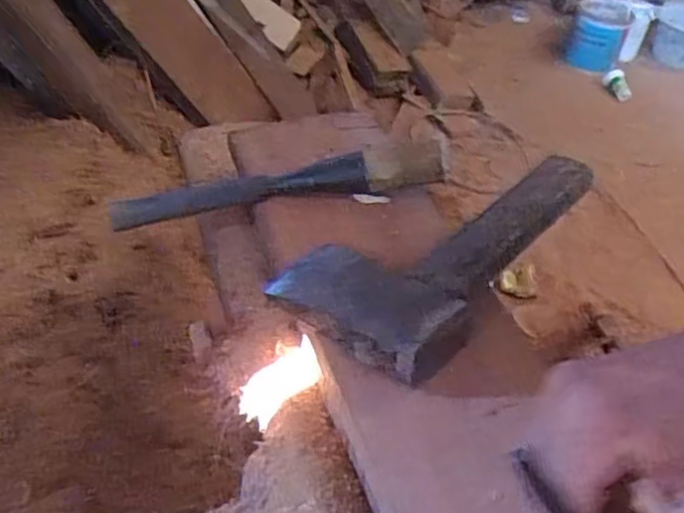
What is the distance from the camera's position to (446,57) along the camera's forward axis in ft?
7.01

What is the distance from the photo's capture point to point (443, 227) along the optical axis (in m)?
0.50

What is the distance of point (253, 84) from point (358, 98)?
19.48 inches

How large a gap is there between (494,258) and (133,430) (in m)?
0.46

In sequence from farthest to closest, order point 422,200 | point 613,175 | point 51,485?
point 613,175 > point 51,485 > point 422,200

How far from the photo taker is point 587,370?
0.24 m

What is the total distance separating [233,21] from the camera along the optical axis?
4.413ft

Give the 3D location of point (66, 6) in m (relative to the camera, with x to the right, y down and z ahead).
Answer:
(-0.464, -0.420, 1.182)

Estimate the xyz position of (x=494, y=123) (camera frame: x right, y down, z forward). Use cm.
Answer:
(44.2, -38.5, 203.7)

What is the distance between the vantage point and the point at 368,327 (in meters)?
0.40

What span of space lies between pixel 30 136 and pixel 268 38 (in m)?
0.61

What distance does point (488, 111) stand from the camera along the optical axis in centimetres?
205.7

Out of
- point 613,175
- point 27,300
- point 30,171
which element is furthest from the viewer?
point 613,175

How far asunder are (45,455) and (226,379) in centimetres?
26.1

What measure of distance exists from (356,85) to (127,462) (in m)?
1.37

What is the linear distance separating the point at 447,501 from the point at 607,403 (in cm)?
15.2

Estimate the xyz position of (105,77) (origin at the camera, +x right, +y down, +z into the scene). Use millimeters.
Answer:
(-408, -310, 1215)

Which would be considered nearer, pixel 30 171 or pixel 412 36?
pixel 30 171

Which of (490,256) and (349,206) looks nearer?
(490,256)

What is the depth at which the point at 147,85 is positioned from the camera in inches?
50.60

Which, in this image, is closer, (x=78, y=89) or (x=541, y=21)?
(x=78, y=89)

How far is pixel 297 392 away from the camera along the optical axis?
48.8 centimetres

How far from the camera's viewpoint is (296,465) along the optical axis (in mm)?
423
